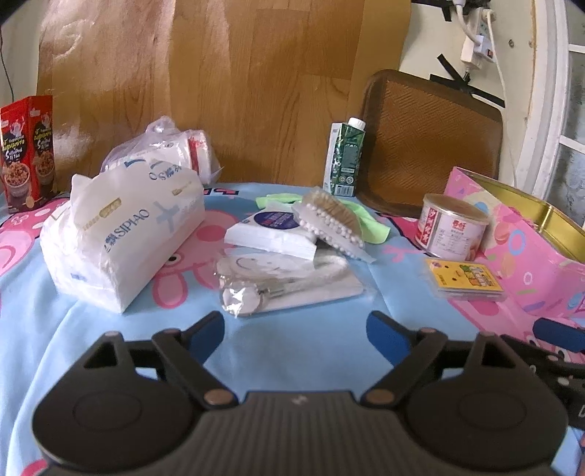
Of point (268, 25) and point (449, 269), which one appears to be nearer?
point (449, 269)

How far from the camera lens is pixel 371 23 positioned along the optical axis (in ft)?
1.026

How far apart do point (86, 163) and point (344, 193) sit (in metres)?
0.479

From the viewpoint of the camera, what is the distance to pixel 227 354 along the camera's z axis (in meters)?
0.137

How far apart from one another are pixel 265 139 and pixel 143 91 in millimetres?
238

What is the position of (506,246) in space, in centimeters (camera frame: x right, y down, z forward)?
(22.5, -0.6, 23.3)

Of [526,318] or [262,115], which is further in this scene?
[262,115]

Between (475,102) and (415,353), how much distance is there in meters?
0.545

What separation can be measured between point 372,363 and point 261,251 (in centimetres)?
11.8

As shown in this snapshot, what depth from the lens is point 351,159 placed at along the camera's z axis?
391mm

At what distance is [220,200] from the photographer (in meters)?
0.323

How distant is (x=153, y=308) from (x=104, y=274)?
0.134ft

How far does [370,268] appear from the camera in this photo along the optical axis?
22.7 cm

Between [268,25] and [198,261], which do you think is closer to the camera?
[198,261]

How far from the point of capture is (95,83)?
31.3 cm

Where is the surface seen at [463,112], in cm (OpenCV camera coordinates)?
(31.0, -26.4, 39.6)

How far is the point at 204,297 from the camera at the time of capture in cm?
17.4

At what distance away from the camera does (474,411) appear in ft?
0.154

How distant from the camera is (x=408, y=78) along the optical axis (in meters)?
0.372

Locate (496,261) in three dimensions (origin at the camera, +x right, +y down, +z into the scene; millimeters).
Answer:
(223, 11, 250)

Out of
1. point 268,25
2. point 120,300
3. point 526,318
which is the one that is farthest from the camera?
point 268,25

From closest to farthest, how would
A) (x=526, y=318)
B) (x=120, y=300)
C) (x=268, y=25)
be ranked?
(x=120, y=300), (x=526, y=318), (x=268, y=25)
